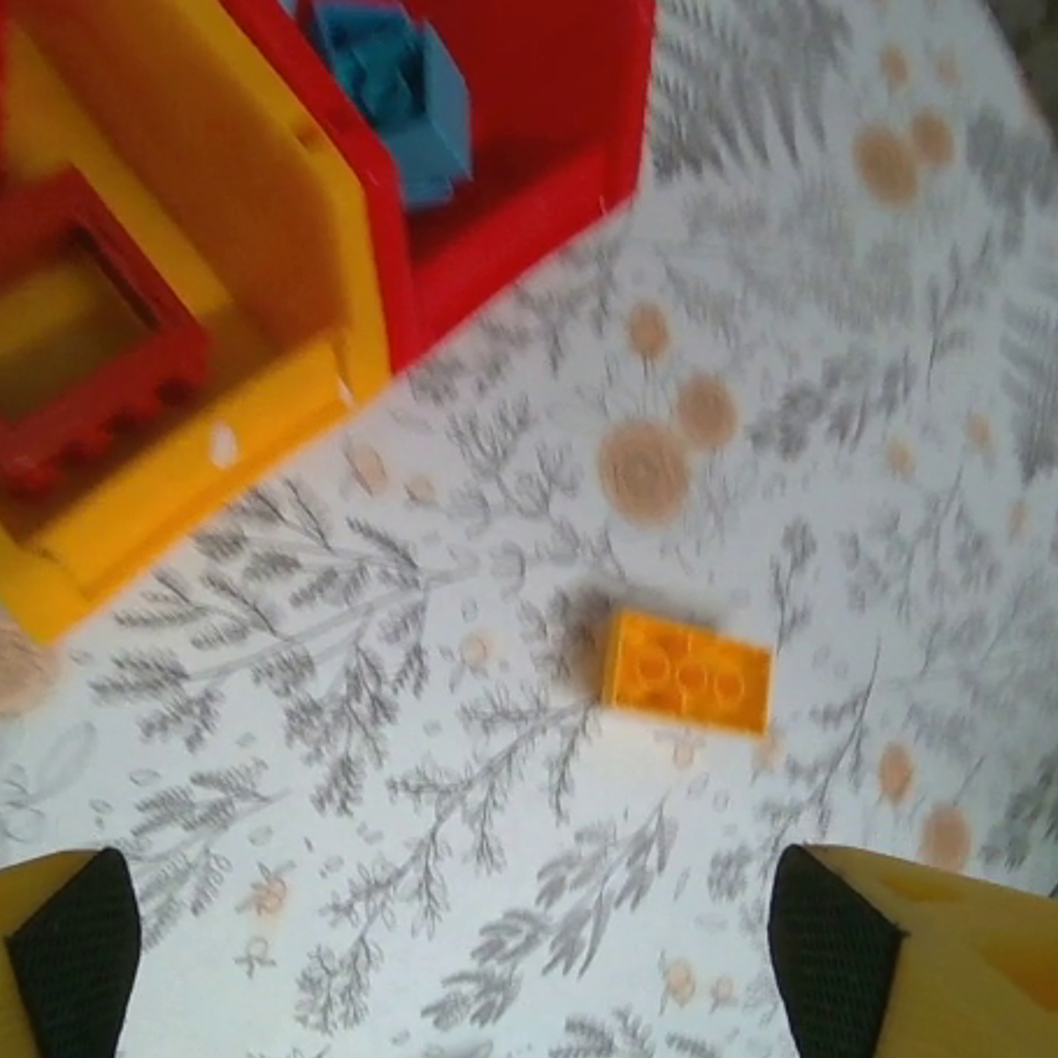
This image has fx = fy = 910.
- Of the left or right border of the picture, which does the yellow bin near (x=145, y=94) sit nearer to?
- Left
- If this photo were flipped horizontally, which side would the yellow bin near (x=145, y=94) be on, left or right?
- Right
